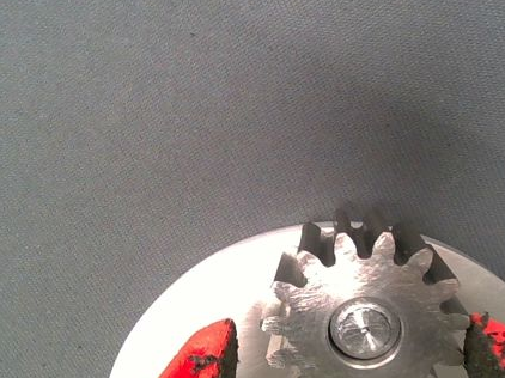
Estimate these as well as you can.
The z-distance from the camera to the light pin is 92 mm.
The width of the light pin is 14 mm.
